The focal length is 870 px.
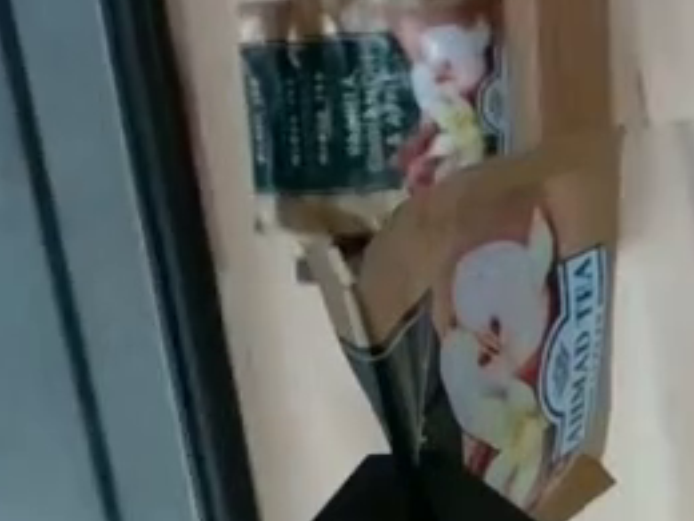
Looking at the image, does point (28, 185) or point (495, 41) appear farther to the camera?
point (28, 185)

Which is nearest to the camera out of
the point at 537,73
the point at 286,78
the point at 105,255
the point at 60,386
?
the point at 537,73

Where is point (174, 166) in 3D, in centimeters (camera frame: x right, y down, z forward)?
(-6.7, -3.6, 34.1)

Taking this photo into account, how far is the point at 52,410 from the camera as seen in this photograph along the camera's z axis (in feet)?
6.145

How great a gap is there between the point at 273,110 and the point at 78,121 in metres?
1.511

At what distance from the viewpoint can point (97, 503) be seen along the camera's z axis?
5.994 feet

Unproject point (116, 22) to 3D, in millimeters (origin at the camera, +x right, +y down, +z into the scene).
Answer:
(-91, -92, 346)

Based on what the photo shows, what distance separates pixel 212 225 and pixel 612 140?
0.549 ft

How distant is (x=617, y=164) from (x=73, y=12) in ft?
5.098

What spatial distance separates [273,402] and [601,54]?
17.9cm

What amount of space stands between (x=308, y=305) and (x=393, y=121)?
4.35 inches

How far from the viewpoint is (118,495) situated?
177.2 centimetres

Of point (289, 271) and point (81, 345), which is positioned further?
point (81, 345)

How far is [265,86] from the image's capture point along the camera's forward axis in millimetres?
236

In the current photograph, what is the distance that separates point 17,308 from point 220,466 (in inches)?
66.31

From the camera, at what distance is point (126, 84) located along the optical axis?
0.346 m

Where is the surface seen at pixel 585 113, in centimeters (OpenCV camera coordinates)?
(6.0, -3.6, 22.2)

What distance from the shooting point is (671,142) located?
228 mm

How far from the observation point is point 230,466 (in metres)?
0.348

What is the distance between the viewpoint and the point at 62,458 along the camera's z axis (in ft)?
6.164

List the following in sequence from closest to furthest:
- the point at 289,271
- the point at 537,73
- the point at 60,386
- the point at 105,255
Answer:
the point at 537,73
the point at 289,271
the point at 105,255
the point at 60,386

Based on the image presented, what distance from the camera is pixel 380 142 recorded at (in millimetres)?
224

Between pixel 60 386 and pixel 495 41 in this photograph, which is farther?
pixel 60 386
